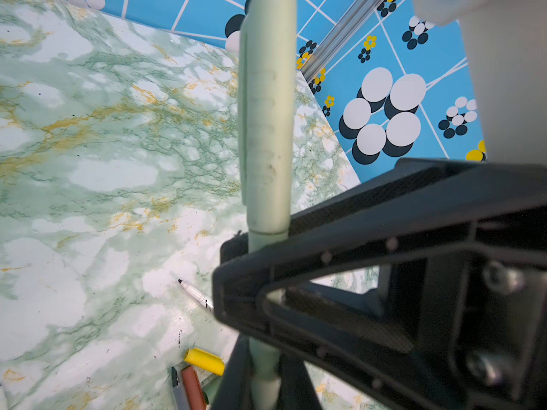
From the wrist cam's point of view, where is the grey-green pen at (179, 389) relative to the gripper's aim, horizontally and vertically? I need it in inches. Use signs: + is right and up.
(-2.9, -5.9)
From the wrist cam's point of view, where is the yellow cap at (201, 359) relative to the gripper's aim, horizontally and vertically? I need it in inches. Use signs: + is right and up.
(-2.3, -5.8)
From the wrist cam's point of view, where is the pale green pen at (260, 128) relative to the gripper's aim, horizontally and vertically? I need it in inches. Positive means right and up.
(0.0, 3.0)
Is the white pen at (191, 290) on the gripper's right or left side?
left
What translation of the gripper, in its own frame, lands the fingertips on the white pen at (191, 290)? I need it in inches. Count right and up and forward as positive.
(-3.0, -4.3, 5.3)
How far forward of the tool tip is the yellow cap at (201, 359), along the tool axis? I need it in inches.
3.5
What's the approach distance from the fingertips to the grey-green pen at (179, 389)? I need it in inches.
2.6
